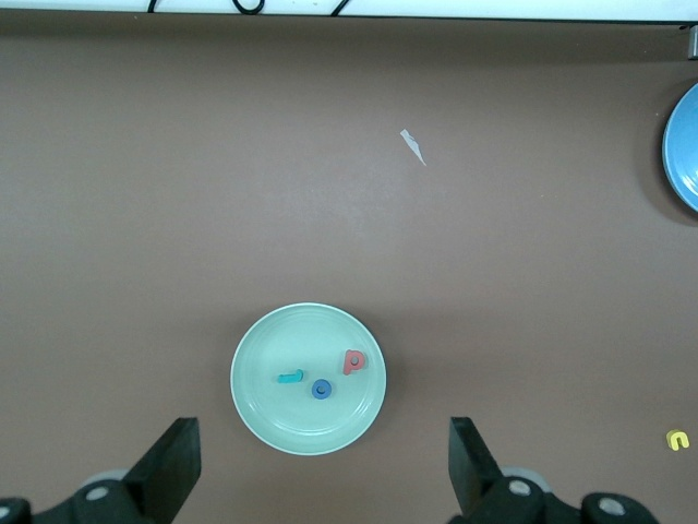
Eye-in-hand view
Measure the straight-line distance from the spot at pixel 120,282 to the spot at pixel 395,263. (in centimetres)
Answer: 36.3
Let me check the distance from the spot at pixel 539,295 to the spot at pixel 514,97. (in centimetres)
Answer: 26.3
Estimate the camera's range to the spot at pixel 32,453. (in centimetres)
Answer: 56.2
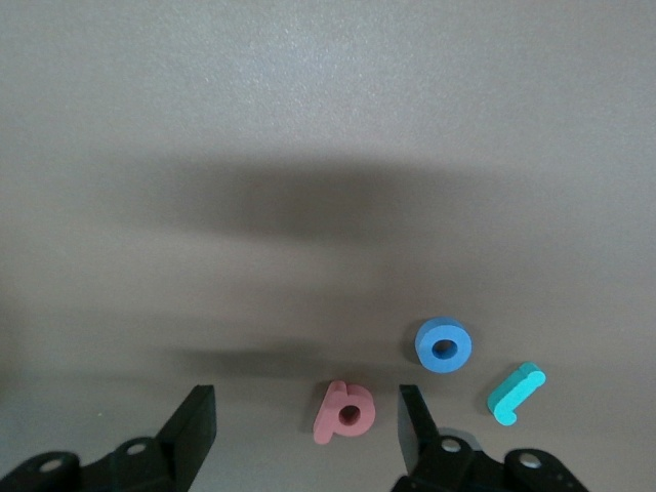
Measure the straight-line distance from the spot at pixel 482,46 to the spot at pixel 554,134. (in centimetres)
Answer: 4.6
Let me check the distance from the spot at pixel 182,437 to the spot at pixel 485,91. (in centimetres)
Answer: 16.3
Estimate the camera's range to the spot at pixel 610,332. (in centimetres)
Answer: 18.8
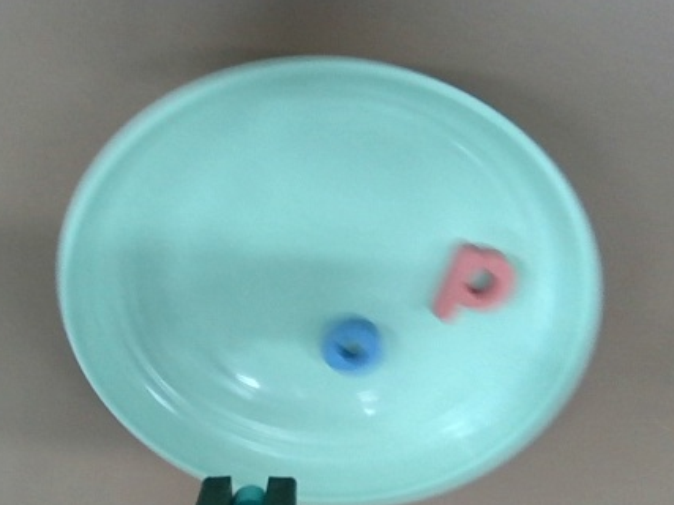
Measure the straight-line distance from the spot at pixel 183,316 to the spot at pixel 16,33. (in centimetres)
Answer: 12.1
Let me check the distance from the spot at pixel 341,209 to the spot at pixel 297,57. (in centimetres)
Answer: 5.6
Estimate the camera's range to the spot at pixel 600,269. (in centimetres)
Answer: 24.7
